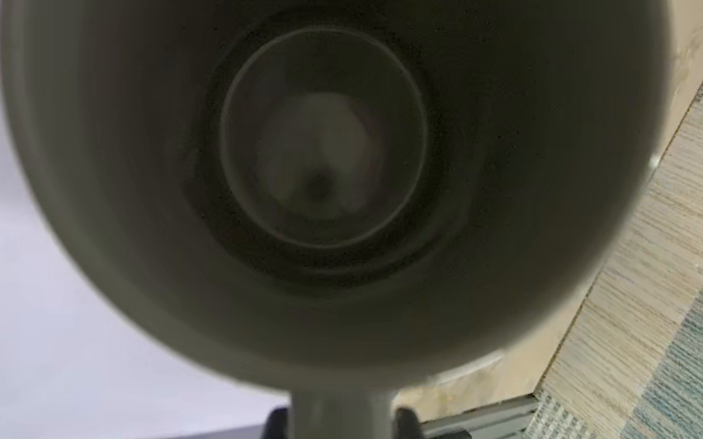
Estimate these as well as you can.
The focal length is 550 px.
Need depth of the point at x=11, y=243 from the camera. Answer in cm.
about 20.9 cm
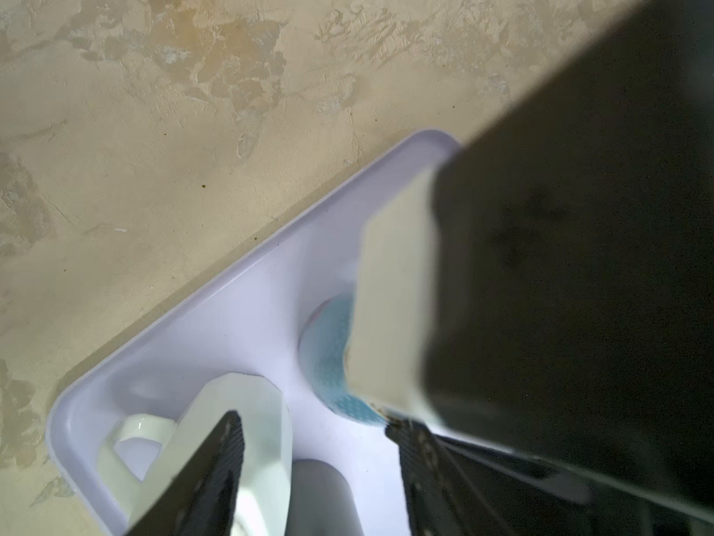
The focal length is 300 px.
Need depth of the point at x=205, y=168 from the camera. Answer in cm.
about 22.6 cm
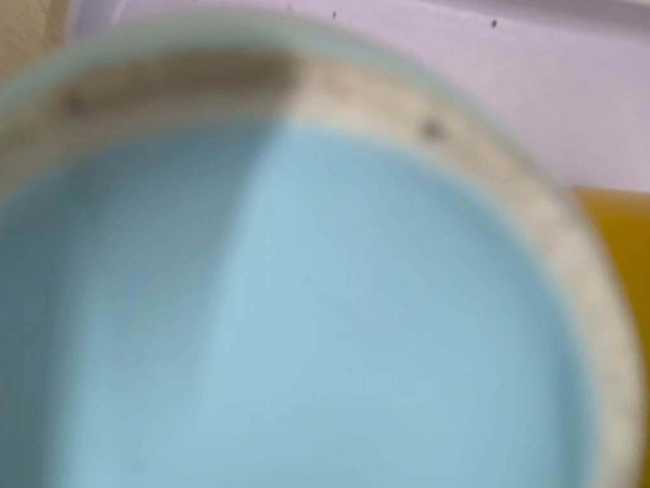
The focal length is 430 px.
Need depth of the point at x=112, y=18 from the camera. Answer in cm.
about 10.8 cm
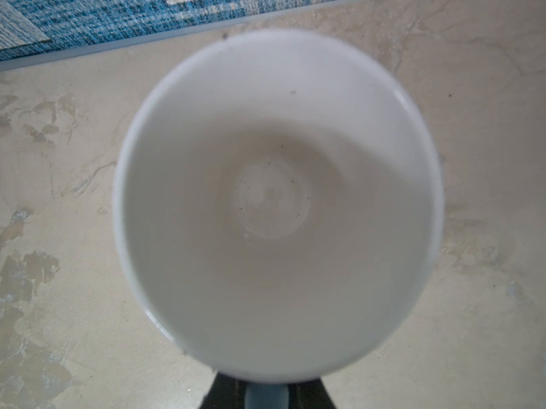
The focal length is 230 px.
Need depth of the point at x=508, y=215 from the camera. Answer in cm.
about 15.4 cm
